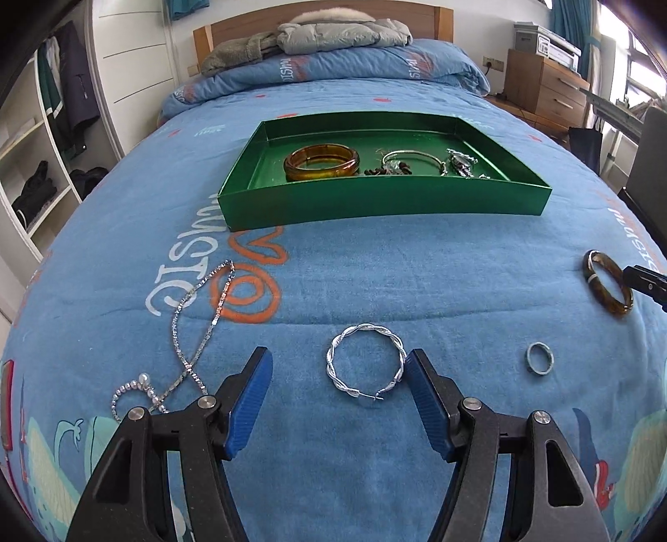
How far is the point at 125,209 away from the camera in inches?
10.31

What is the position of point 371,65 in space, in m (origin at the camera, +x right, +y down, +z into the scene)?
(0.135, -0.914, 0.779)

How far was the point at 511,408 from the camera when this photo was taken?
0.099 meters

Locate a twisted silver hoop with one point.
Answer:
(365, 362)

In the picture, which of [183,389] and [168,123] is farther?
[168,123]

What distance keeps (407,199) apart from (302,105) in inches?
18.65

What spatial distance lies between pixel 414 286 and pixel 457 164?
182mm

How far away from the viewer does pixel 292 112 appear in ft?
1.445

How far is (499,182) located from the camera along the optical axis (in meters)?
0.169

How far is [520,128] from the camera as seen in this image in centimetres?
44.1

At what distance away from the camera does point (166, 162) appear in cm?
34.9

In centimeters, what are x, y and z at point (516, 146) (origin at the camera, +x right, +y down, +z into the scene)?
(32.6, -25.2, 33.6)

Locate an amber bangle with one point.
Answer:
(321,161)

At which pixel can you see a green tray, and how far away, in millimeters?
(375, 199), 181 millimeters

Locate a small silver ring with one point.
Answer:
[540,358]

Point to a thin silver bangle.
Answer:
(412, 160)

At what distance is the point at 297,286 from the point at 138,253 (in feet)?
0.574

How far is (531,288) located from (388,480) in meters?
0.150

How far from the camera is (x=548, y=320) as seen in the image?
0.126 m

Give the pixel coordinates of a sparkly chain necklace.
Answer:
[199, 329]

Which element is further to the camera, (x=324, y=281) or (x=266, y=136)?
(x=266, y=136)

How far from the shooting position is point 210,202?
22.5 centimetres

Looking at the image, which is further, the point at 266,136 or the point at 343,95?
the point at 343,95
